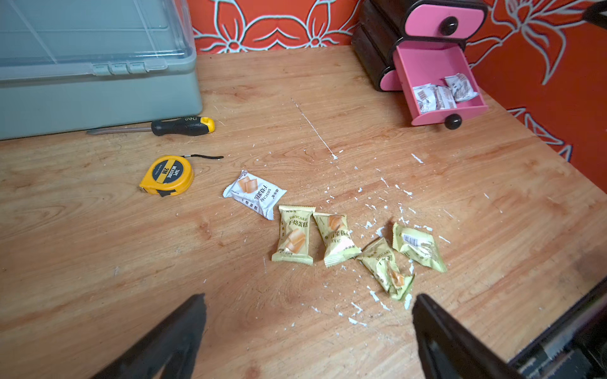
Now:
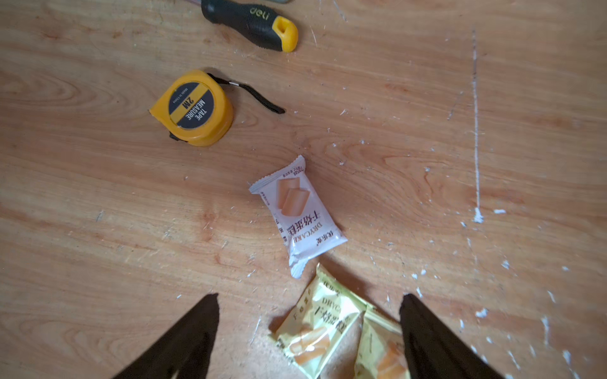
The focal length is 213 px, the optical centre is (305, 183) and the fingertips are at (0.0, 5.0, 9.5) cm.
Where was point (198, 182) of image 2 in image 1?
[186, 212]
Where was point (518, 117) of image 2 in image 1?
[326, 118]
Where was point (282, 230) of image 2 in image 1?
[252, 204]
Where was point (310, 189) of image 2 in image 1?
[256, 178]
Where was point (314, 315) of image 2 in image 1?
[289, 225]
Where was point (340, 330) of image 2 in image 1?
[305, 226]
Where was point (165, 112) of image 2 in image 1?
[151, 180]
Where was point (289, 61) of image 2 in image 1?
[213, 136]
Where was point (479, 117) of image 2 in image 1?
[312, 124]
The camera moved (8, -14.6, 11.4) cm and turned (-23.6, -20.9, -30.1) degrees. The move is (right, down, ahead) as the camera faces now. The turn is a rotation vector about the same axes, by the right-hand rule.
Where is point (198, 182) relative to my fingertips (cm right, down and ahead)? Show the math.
Match in image 1: (186, 212)
Lens distortion: small
Without the rotation = (186, 212) rotated by (23.6, 20.9, 30.1) degrees = (290, 85)
Disparity in y = 85 − 182 = -97 px
Pixels from centre = 85 − 183 = -98 px
Depth = (focal length × move down − pixels from centre × move ahead) ÷ disparity = (213 × (-14.6) − (-98) × 11.4) ÷ (-97) = (-3109.8 − (-1117.2)) ÷ (-97) = -1992.6 ÷ (-97) = 20.5 cm
Right of the camera = (x − centre x) × depth ÷ focal length = (198 − 305) × 20.5 ÷ 213 = -10.3 cm
Down from the camera = (y − centre y) × depth ÷ focal length = (182 − 183) × 20.5 ÷ 213 = -0.1 cm
From the fingertips = (right, down, depth) − fingertips = (-10.3, -0.1, 20.5) − (0.0, 5.0, 9.5) = (-10.3, -5.1, 11.0) cm
Between the fingers? no
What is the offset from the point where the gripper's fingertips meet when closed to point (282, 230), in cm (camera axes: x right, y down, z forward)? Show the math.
Match in image 1: (252, 204)
Lens distortion: small
Without the rotation = (252, 204) rotated by (23.6, 20.9, 30.1) degrees = (348, 107)
Disparity in y = 107 − 230 = -123 px
Pixels from centre = 107 − 183 = -76 px
Depth = (focal length × move down − pixels from centre × move ahead) ÷ disparity = (213 × (-14.6) − (-76) × 11.4) ÷ (-123) = (-3109.8 − (-866.4)) ÷ (-123) = -2243.4 ÷ (-123) = 18.2 cm
Right of the camera ≈ -2.0 cm
Down from the camera ≈ 3.7 cm
From the fingertips = (right, down, depth) − fingertips = (-2.0, 3.7, 18.2) − (0.0, 5.0, 9.5) = (-2.0, -1.3, 8.7) cm
Between the fingers? no
